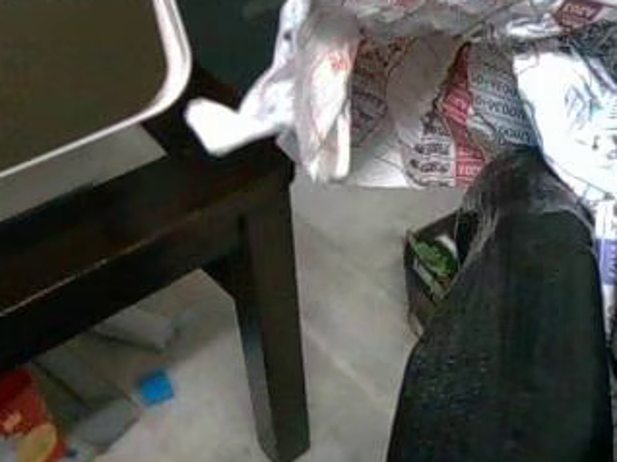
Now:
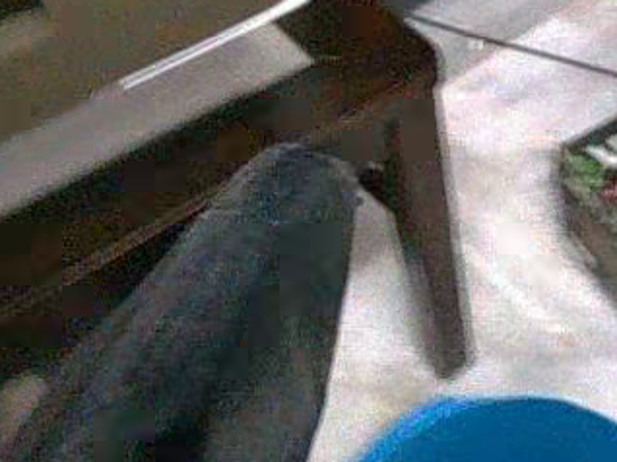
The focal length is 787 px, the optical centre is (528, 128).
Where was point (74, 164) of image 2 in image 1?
out of view
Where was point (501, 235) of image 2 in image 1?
[346, 319]
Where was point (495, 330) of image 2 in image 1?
[334, 415]
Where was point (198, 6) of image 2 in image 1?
[59, 113]
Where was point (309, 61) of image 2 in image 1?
[163, 156]
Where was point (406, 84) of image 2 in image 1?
[258, 182]
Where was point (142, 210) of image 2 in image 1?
out of view
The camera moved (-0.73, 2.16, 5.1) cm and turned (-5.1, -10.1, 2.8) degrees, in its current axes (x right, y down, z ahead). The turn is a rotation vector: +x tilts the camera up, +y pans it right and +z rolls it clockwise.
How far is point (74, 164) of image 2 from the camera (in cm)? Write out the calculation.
In image 1: out of view, so can't triangulate
Depth: about 40.9 cm
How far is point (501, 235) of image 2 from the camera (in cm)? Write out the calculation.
In image 1: (346, 319)
Lens distortion: small
Without the rotation = (346, 319) rotated by (5.1, 10.1, -2.8) degrees = (497, 247)
Shift in y = 247 - 235 = 12 px
Pixels from centre = 247 - 128 = 119 px
Depth = (focal length * move down - pixels from centre * move ahead) / shift = (787 * 2.16 - 119 * 5.1) / 12 = (1699.92 - 606.9) / 12 = 1093.02 / 12 = 91.1 cm
